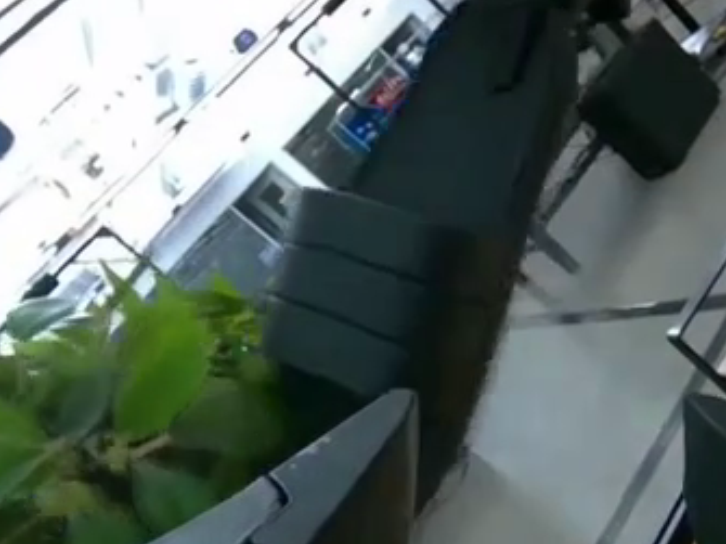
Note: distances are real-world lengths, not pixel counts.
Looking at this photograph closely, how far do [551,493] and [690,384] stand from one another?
632mm

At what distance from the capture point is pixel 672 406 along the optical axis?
7.045ft

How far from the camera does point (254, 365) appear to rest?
0.847 feet

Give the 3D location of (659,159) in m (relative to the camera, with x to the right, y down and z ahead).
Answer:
(1.608, -0.620, 3.626)

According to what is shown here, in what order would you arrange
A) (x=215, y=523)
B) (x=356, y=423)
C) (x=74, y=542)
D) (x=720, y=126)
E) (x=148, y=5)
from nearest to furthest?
(x=215, y=523) → (x=356, y=423) → (x=74, y=542) → (x=720, y=126) → (x=148, y=5)

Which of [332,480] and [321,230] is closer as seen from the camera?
[332,480]

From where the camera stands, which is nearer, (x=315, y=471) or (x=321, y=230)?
(x=315, y=471)

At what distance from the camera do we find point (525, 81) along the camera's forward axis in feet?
0.864

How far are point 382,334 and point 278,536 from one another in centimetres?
17.4

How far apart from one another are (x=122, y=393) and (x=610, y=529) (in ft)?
6.757

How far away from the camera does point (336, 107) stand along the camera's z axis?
4.500 meters

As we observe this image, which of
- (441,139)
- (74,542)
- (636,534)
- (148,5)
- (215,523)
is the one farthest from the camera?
(148,5)

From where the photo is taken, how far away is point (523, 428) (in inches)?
116.15

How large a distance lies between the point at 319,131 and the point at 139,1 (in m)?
1.199

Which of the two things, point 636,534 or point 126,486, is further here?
point 636,534

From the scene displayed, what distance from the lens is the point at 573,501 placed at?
2237 millimetres

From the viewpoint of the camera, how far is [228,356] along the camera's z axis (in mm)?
254

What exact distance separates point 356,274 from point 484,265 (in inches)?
1.73

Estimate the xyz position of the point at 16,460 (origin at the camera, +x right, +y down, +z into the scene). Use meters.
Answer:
(-0.101, 0.056, 0.226)

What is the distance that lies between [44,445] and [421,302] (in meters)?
0.121

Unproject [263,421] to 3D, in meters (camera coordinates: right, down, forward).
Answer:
(-0.033, 0.051, 0.247)

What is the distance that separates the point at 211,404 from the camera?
245 mm

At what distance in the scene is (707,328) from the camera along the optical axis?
232.3 cm
